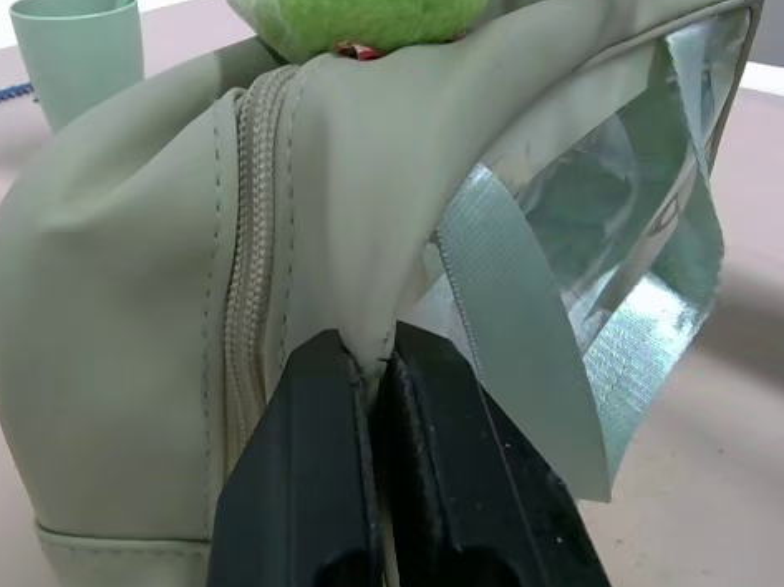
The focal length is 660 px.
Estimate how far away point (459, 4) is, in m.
0.125
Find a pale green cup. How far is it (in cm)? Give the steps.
Location: (80, 42)
Edge pixels: (26, 68), (140, 31)
Span in the image = √((140 - 26)² + (68 - 31)²) = 120 px
Physical span ≈ 6.7 cm
Distance from the camera = focal length × physical span / span in the image = 660 × 6.7 / 120 = 36.9 cm
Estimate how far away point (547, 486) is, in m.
0.065
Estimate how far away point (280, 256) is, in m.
0.105
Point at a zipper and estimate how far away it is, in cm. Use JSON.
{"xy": [261, 103], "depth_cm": 10.8}
